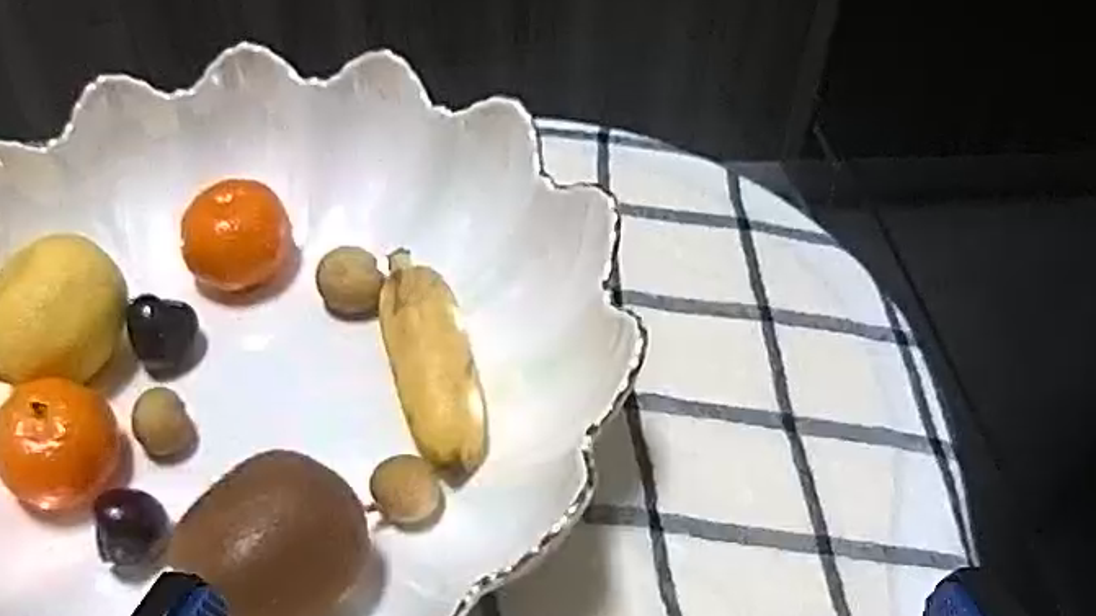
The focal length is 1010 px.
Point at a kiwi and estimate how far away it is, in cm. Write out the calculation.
Pixel: (273, 533)
Edge pixels: (217, 479), (337, 607)
Apparent size = sqrt((337 - 217)^2 + (607 - 479)^2) = 175 px
True size: about 5.1 cm
Depth = focal length * true size / apparent size = 1010 * 5.1 / 175 = 29.4 cm
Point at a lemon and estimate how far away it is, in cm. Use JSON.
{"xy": [54, 296], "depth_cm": 32.7}
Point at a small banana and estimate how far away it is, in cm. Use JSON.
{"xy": [417, 311], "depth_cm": 36.3}
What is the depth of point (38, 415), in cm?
30.8
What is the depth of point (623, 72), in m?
0.977
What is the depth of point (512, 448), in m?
0.344
